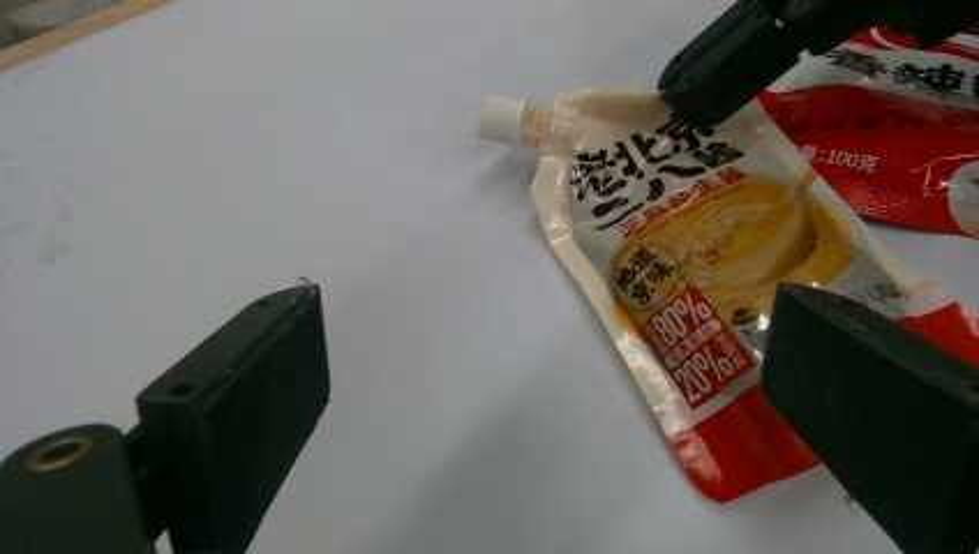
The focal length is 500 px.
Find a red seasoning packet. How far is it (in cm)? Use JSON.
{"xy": [691, 213], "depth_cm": 17.2}
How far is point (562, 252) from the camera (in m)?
0.189
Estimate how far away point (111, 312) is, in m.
0.192
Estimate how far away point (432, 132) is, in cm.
23.7
